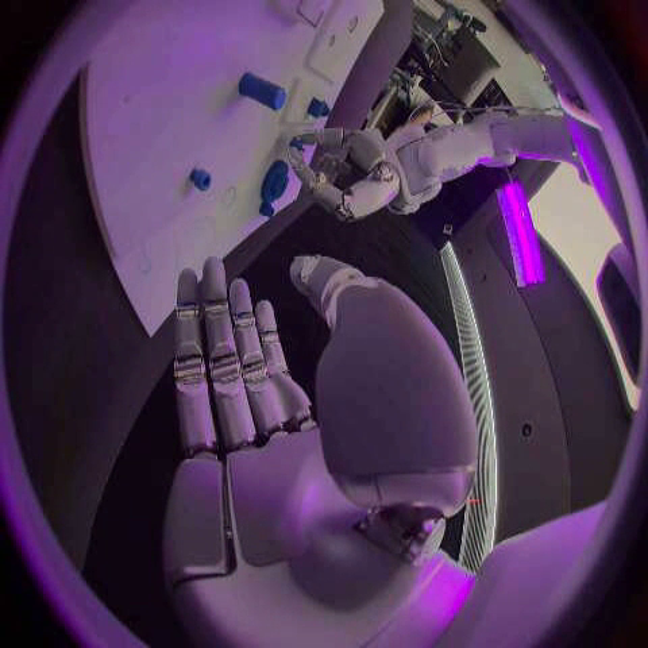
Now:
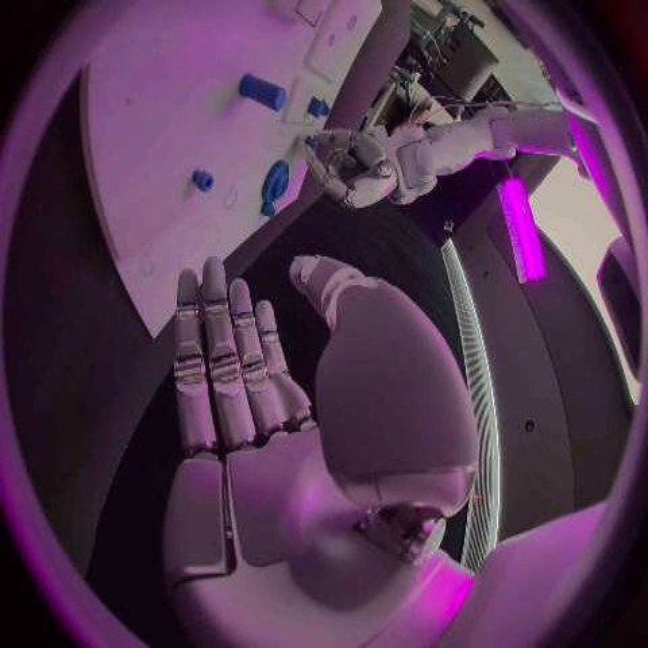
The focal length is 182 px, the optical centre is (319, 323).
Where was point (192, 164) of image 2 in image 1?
[190, 163]
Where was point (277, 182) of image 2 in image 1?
[276, 183]
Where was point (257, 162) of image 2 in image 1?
[256, 162]
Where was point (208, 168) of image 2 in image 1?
[206, 167]
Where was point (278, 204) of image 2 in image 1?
[277, 204]
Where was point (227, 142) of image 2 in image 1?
[226, 141]
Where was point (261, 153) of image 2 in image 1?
[260, 153]
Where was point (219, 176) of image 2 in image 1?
[217, 175]
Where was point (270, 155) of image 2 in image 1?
[269, 155]
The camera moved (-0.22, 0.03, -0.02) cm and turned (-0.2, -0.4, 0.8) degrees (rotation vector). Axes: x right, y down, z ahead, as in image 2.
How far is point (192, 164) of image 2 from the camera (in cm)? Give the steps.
Match in image 1: (190, 163)
Lens distortion: too large to triangulate
Depth ≈ 10.6 cm
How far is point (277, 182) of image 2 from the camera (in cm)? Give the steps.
Match in image 1: (276, 183)
Lens distortion: too large to triangulate
Depth ≈ 25.3 cm
